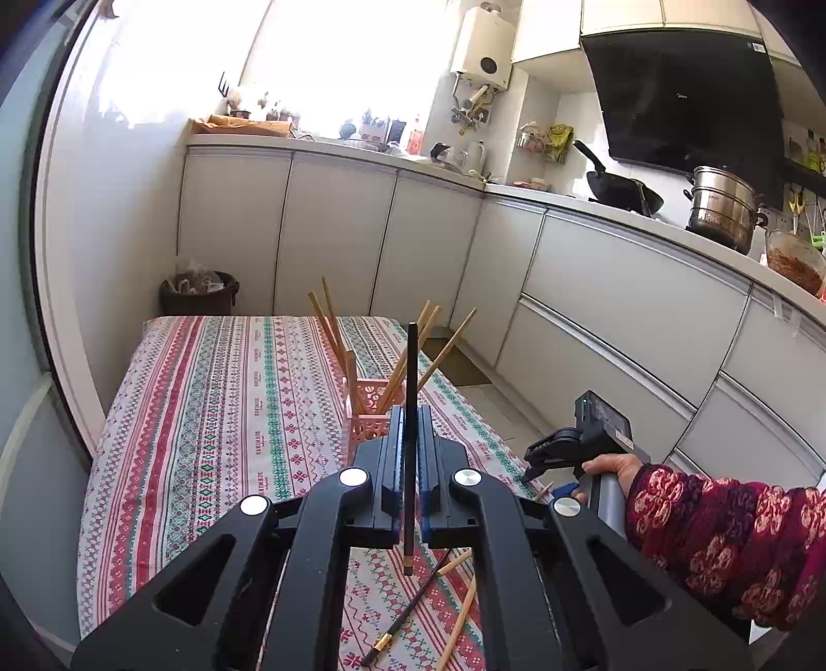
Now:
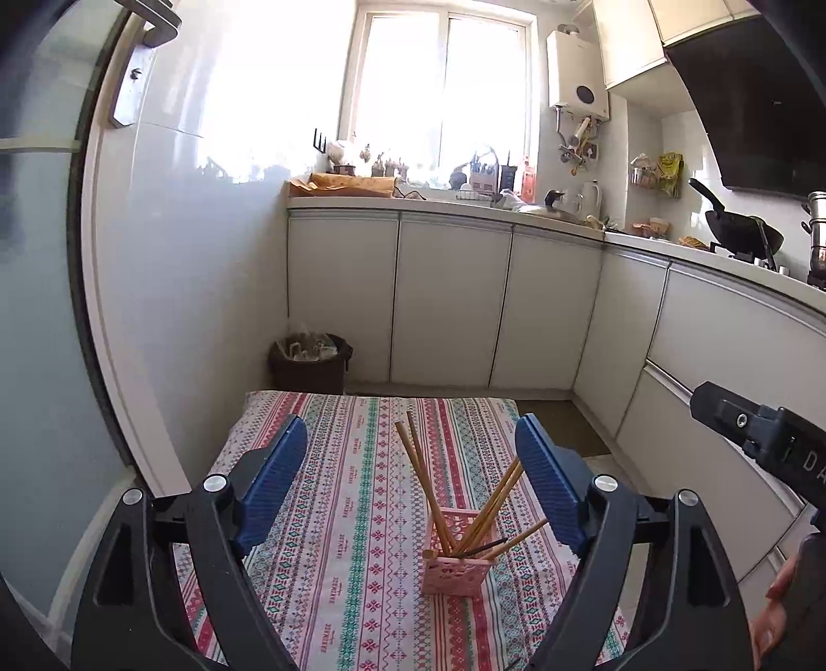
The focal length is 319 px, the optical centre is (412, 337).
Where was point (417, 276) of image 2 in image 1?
[303, 213]
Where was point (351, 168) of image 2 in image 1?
[247, 114]
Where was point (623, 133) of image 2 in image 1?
[518, 103]
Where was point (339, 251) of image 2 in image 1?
[231, 187]
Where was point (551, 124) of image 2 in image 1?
[448, 87]
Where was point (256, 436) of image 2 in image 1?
[159, 355]
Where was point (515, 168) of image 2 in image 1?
[404, 124]
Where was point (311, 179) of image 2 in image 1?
[210, 120]
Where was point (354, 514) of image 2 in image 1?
[265, 412]
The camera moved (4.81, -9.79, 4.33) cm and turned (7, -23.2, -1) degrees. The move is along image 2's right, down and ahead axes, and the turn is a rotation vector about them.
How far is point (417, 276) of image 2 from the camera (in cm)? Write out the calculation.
In image 1: (303, 213)
Lens distortion: too large to triangulate
Depth: about 108.5 cm
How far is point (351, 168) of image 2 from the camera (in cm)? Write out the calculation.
In image 1: (247, 114)
Lens distortion: too large to triangulate
Depth: about 143.6 cm
